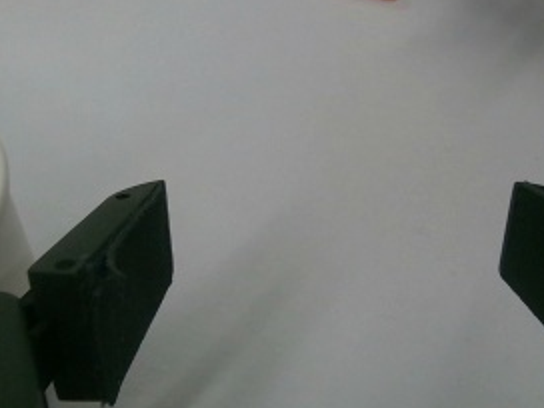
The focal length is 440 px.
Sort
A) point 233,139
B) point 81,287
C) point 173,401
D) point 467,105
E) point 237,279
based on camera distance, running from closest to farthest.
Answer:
point 81,287
point 173,401
point 237,279
point 233,139
point 467,105

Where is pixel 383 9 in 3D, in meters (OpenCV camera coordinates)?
(0.082, -0.143, 0.312)

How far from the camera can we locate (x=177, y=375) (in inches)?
5.90

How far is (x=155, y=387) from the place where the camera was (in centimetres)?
14.6

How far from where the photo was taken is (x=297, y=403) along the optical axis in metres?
0.152

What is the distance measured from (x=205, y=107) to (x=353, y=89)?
0.090 m

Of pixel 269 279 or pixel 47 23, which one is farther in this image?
pixel 47 23

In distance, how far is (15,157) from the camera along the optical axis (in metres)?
0.185

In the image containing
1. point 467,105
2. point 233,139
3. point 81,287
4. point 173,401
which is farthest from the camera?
point 467,105

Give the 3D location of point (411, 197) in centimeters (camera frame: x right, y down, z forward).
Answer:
(7.1, -0.4, 21.7)

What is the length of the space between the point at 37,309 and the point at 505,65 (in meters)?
0.333

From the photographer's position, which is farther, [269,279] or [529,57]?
[529,57]

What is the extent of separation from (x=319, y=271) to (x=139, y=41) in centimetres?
16.1

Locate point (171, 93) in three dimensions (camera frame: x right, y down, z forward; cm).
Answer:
(-5.1, -5.7, 22.4)

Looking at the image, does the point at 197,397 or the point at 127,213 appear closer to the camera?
the point at 127,213

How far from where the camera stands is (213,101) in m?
0.227

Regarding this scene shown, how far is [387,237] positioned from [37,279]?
0.528ft

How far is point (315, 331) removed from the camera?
6.63 inches

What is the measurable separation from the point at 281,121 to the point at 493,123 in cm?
13.8

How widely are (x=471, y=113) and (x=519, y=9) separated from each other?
16.3 centimetres

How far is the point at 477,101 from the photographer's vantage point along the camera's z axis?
0.895ft

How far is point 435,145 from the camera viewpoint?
0.794ft

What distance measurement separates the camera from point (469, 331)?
0.181m
